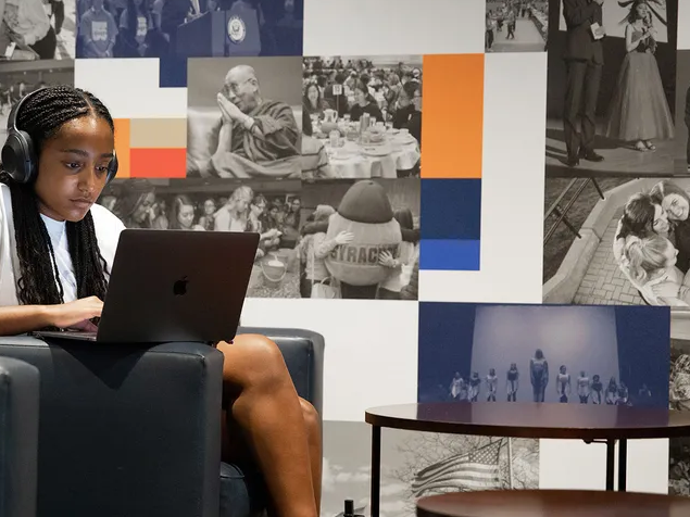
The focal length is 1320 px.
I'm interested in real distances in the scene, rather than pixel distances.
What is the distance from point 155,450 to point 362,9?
1.61 m

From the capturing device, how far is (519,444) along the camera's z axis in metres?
3.56

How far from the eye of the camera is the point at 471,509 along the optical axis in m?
1.72

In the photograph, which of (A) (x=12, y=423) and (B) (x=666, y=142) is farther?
(B) (x=666, y=142)

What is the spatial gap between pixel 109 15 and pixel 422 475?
61.3 inches

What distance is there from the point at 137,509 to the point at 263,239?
1.31 m

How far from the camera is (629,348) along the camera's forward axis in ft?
11.5

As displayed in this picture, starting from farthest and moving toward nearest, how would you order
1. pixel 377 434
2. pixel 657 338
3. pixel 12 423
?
pixel 657 338 → pixel 377 434 → pixel 12 423

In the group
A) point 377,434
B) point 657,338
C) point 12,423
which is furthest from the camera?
point 657,338

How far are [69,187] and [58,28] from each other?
3.57 feet

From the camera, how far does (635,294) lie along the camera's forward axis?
11.5 feet

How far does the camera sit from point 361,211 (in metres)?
3.61

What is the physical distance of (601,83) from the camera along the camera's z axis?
3537 mm

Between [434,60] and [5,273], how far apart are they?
1.40 metres

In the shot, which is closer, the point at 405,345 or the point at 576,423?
the point at 576,423

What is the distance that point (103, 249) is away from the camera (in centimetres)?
300

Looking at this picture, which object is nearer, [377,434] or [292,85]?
[377,434]

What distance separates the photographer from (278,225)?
3.65 m

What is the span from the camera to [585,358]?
11.6 ft

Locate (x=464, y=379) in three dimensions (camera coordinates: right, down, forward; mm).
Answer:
(322, 327, 3574)

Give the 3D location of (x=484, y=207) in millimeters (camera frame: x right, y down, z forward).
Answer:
(371, -135, 3565)

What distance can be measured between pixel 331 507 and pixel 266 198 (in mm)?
876

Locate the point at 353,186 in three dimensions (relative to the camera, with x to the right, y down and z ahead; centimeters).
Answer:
(2, -20, 362)
